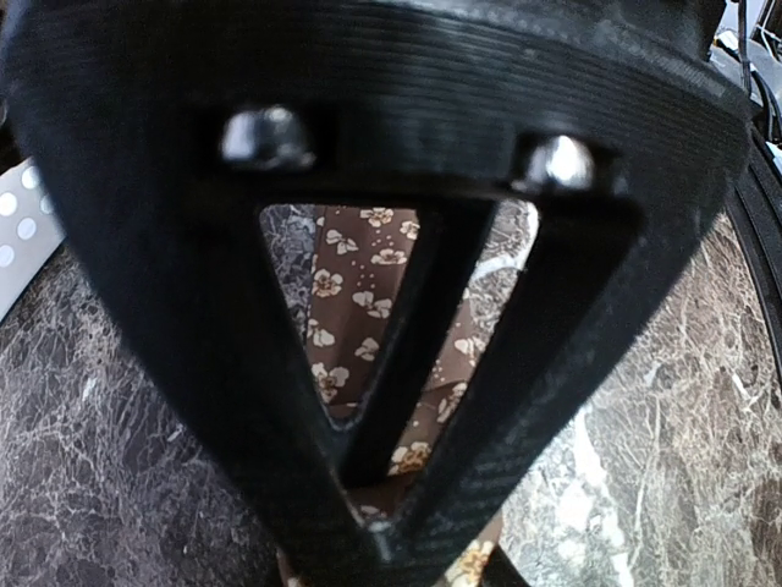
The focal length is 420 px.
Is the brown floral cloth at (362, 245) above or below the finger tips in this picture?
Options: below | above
above
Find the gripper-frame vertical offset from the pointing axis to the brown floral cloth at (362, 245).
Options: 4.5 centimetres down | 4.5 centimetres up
4.5 centimetres up
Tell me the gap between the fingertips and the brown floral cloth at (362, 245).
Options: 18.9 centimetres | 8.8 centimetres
8.8 centimetres
